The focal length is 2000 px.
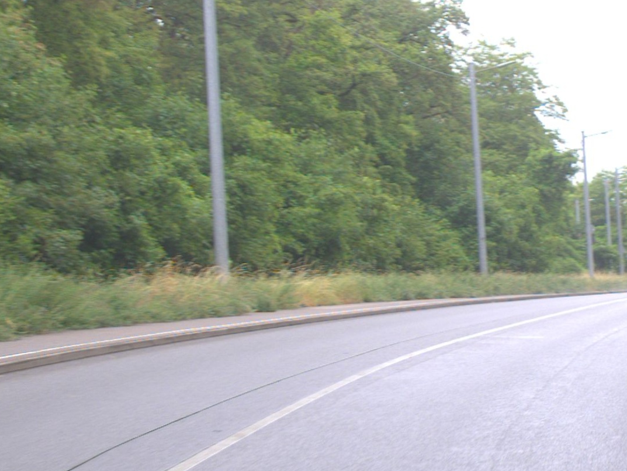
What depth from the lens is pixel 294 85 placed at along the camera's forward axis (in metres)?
74.1

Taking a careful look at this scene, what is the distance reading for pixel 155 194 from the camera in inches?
1822

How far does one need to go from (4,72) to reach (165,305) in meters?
4.97

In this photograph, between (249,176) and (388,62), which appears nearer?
(249,176)

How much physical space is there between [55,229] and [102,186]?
624cm

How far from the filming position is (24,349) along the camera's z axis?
83.4 feet

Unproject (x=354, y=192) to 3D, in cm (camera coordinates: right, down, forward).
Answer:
(131, -135, 6295)

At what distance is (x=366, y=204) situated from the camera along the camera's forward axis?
208 ft

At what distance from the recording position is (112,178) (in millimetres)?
44064

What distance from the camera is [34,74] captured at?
38.5 m

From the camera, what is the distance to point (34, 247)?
34396 millimetres

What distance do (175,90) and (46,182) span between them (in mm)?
19896

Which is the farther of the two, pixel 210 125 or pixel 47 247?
pixel 210 125

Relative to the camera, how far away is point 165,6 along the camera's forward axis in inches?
2478

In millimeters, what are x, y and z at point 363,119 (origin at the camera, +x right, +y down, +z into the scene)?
(1859, -4286, 74558)

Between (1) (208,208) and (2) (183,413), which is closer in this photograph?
(2) (183,413)

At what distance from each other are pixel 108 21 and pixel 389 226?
20939 mm

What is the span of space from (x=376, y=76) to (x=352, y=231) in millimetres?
14450

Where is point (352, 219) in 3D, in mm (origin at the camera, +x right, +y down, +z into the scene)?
(1247, -494, 63756)

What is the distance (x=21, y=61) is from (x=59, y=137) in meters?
4.13

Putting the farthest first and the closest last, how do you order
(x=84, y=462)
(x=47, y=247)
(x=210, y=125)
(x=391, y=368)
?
(x=210, y=125) > (x=47, y=247) > (x=391, y=368) > (x=84, y=462)

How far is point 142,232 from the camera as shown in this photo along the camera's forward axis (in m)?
45.4

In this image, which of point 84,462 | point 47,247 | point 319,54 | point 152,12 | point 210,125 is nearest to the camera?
point 84,462
